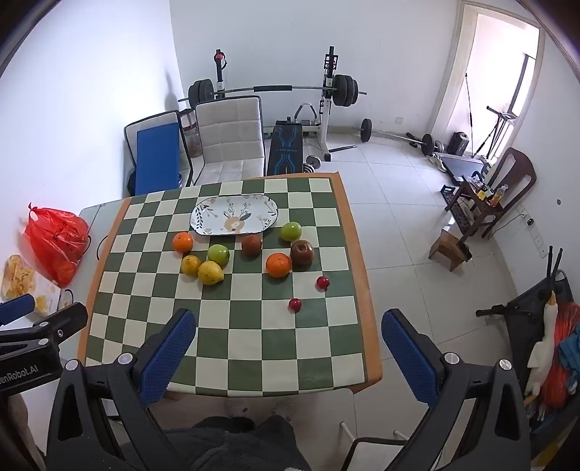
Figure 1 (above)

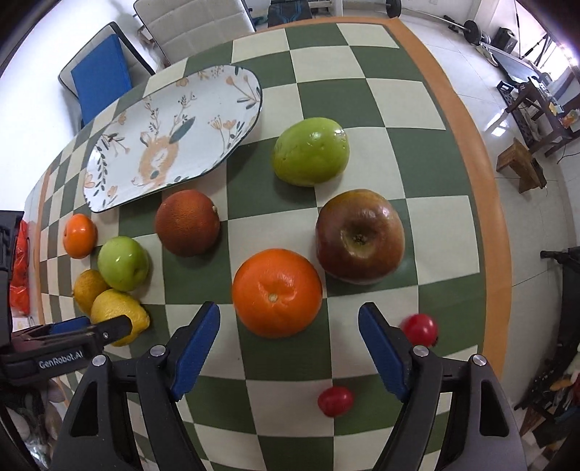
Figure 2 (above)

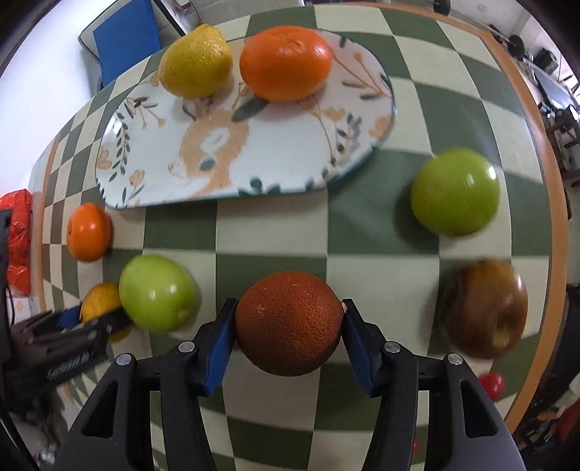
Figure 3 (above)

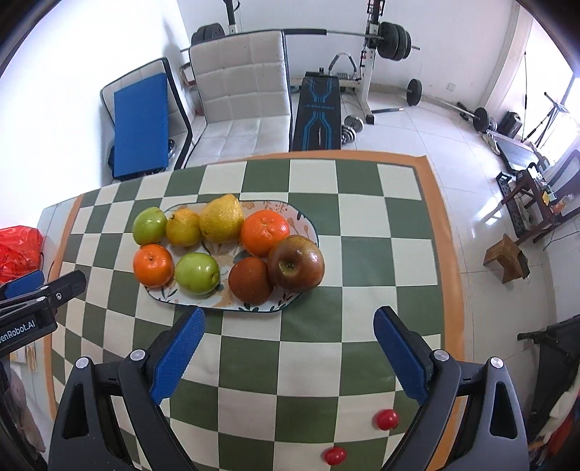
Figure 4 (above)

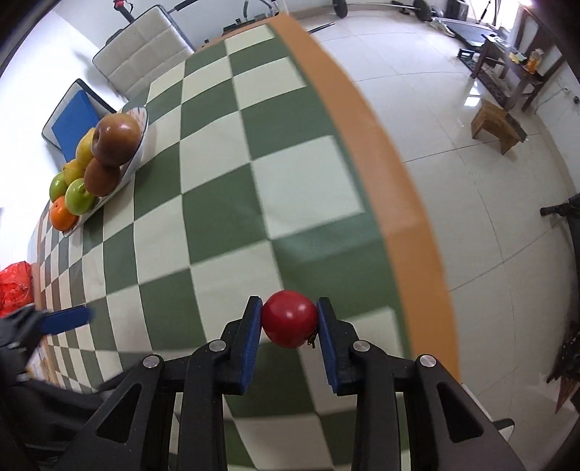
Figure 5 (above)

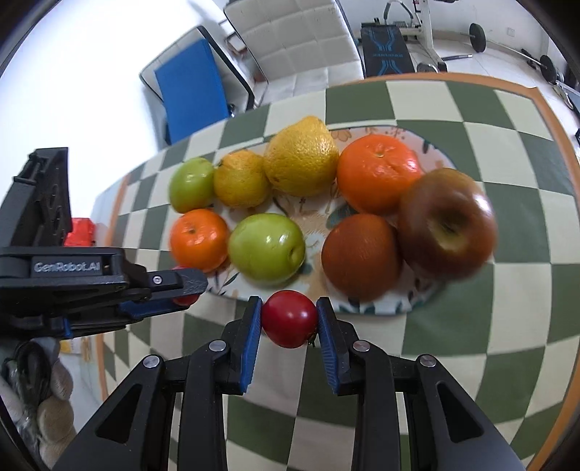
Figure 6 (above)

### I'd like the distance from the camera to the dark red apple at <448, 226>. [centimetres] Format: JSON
{"estimate_cm": 8.5}

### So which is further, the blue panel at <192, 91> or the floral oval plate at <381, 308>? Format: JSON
{"estimate": "blue panel"}

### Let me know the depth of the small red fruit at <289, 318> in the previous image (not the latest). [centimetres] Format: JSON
{"estimate_cm": 10.5}

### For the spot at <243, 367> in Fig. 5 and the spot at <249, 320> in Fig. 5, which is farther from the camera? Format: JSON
{"estimate": "spot at <249, 320> in Fig. 5"}

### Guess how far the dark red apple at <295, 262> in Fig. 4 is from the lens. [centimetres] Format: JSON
{"estimate_cm": 22.2}

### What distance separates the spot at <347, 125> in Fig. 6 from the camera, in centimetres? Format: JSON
{"estimate_cm": 20.9}

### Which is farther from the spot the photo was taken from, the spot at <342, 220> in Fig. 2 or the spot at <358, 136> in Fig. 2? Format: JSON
{"estimate": "spot at <358, 136> in Fig. 2"}

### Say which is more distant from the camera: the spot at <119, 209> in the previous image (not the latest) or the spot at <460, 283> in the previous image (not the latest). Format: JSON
{"estimate": "spot at <460, 283> in the previous image (not the latest)"}

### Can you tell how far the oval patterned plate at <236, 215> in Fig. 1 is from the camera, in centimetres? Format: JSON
{"estimate_cm": 67.7}

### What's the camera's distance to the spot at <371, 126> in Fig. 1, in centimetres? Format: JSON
{"estimate_cm": 207.4}

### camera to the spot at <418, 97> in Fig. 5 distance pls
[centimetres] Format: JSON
{"estimate_cm": 86.3}

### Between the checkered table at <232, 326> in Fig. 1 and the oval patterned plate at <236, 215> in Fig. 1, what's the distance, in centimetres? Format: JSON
{"estimate_cm": 33.9}

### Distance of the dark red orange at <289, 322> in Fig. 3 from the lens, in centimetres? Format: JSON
{"estimate_cm": 8.2}

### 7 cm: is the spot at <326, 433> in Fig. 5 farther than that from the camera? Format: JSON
{"estimate": true}

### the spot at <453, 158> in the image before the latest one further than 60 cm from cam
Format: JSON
{"estimate": true}

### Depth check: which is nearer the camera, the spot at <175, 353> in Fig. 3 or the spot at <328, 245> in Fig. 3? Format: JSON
{"estimate": "spot at <175, 353> in Fig. 3"}

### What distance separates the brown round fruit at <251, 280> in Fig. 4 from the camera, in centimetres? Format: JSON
{"estimate_cm": 24.3}

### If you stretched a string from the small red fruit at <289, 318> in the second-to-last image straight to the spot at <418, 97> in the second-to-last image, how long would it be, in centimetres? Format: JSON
{"estimate_cm": 133.9}

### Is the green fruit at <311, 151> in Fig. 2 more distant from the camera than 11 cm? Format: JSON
{"estimate": true}

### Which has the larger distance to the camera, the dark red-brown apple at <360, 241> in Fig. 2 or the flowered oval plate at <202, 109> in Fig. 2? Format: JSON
{"estimate": "flowered oval plate"}

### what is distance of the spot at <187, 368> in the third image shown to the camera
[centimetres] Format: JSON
{"estimate_cm": 6.2}

